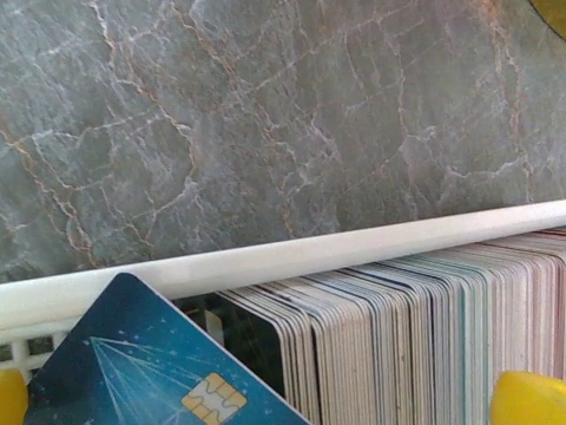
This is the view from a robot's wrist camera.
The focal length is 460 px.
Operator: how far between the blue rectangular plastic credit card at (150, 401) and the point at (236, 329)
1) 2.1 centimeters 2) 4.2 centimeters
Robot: 1
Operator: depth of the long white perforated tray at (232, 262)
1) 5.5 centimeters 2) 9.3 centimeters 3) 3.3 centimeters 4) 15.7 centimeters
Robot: 2
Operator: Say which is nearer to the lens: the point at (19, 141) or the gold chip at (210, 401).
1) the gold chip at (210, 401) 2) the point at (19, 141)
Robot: 1
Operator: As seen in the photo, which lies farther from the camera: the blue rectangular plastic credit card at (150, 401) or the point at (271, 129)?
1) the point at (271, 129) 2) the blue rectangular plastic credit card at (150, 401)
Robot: 1
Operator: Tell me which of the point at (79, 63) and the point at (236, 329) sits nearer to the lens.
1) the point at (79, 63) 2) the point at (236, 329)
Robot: 2
